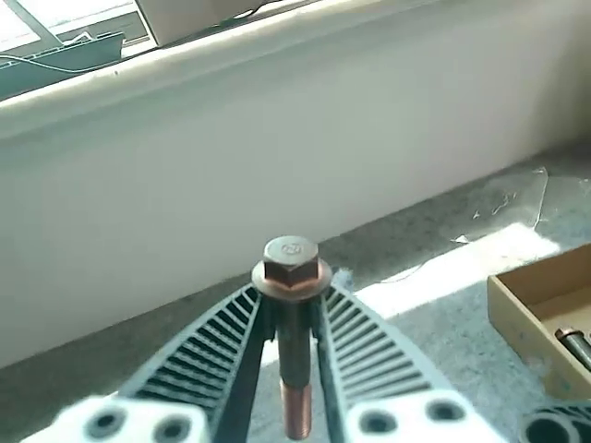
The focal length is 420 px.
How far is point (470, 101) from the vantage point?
523 mm

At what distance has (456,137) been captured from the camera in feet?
1.769

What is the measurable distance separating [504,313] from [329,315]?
0.914ft

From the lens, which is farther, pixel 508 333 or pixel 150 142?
pixel 150 142

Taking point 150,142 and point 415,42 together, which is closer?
point 150,142

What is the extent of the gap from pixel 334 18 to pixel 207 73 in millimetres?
133

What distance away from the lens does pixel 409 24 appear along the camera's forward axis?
45.7cm

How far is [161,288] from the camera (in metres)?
0.496

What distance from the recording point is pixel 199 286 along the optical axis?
1.677 ft

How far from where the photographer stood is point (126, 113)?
15.95 inches

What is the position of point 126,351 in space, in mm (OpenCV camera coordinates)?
(-185, 143, 458)

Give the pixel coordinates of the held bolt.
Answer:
(294, 341)

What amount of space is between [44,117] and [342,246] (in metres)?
0.341

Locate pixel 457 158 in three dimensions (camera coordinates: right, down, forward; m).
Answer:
(0.214, -0.083, 0.553)

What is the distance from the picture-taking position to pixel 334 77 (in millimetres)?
456

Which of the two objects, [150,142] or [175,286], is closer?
[150,142]

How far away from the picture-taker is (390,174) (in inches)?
20.92

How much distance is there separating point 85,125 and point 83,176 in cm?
5.2
